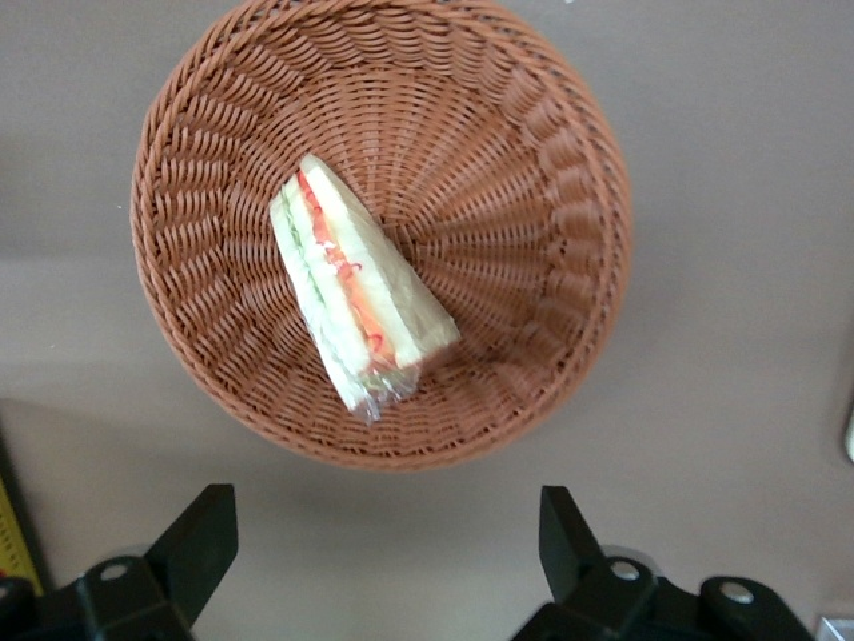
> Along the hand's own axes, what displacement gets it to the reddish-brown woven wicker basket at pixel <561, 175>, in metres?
Shift 0.091 m to the right, 0.117 m up and 0.166 m forward.
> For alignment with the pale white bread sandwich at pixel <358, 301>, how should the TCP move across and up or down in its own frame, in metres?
To center the pale white bread sandwich at pixel <358, 301> on the tool axis, the gripper moves 0.024 m to the left and 0.048 m up.
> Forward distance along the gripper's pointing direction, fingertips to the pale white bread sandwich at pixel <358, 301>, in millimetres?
That'd be 110 mm.
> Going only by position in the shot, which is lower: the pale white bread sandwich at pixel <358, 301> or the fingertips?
The fingertips are lower in the shot.
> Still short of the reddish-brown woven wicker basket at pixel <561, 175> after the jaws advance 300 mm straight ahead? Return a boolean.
False
